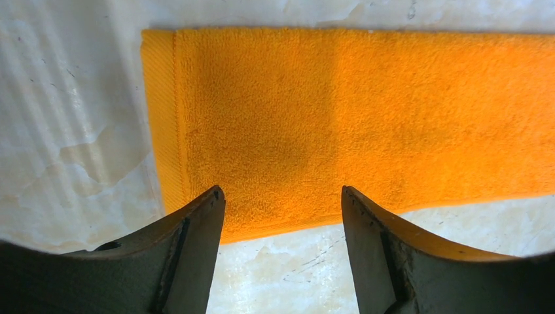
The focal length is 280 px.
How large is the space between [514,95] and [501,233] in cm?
14.0

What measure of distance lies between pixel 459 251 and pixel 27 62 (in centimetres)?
18.2

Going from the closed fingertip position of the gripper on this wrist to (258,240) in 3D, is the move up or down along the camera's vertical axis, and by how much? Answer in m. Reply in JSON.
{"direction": "down", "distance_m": 0.039}

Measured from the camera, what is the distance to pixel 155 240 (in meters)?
0.078

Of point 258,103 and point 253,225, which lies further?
point 253,225

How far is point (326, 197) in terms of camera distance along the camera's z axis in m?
0.189

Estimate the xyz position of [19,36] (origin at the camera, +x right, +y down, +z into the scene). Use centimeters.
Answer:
(-11.5, -5.3, 12.3)

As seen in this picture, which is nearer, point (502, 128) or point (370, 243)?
point (370, 243)

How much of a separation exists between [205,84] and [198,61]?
11mm

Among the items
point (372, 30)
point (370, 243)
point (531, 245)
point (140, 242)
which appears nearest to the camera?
point (140, 242)

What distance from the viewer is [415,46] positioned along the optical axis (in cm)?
16.4

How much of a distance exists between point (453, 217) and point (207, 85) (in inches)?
8.78

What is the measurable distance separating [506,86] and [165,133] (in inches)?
8.65

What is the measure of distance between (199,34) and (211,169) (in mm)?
71

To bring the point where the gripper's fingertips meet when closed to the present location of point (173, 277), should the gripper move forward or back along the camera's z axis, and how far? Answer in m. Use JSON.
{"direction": "back", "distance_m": 0.070}

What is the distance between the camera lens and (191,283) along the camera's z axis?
0.095m

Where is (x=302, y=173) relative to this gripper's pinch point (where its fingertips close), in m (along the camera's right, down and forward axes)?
(0.012, -0.009, 0.027)

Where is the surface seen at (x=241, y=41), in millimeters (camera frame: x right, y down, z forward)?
(-21, -58, 143)

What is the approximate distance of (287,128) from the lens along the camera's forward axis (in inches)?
6.47

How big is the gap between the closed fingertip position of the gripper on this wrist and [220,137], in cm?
4.6

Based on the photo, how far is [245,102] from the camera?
154 millimetres

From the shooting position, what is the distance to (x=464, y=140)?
0.640 ft

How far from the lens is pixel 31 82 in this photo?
5.11 inches

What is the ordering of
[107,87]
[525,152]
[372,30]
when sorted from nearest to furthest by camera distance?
[107,87] < [372,30] < [525,152]

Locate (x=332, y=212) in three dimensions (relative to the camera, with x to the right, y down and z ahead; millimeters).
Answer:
(34, 39, 195)

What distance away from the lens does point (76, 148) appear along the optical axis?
14.5 cm

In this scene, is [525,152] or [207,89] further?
[525,152]
